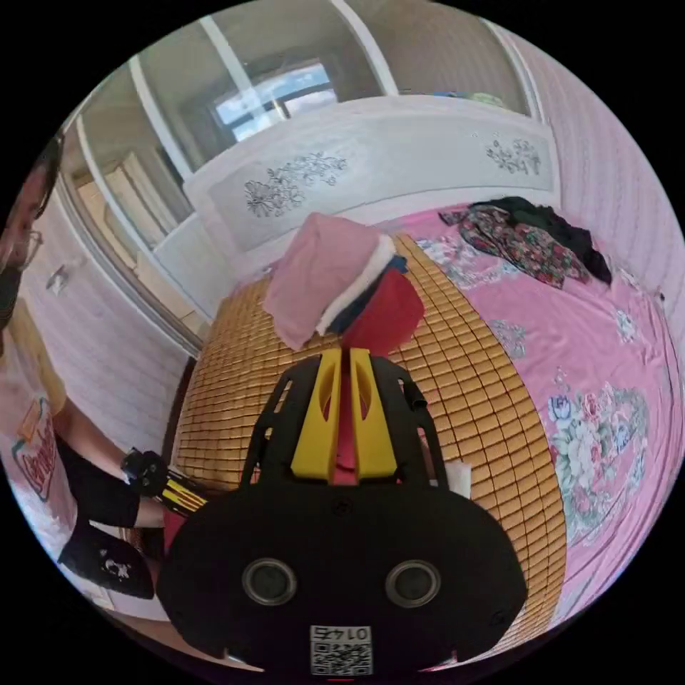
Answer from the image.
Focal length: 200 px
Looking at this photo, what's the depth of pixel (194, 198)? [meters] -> 0.517 meters
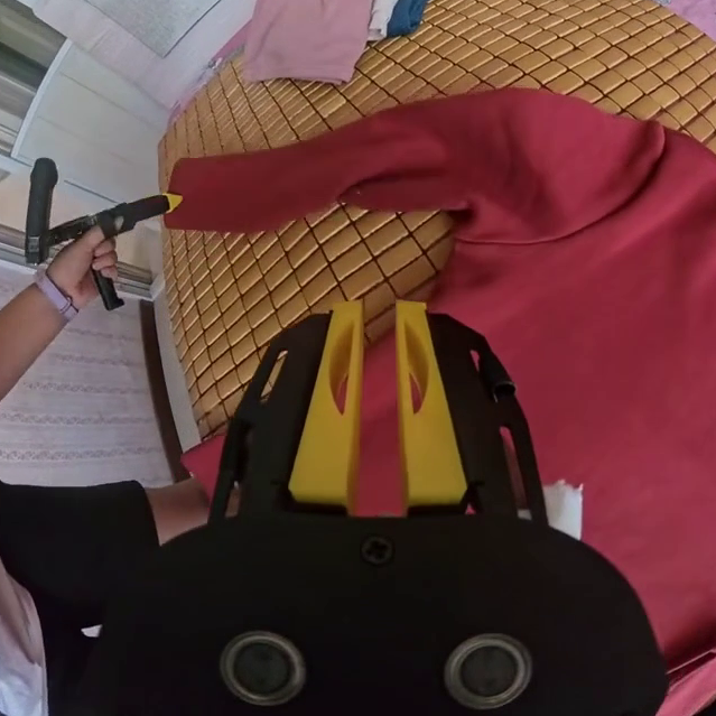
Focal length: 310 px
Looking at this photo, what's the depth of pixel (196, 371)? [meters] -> 0.336 meters
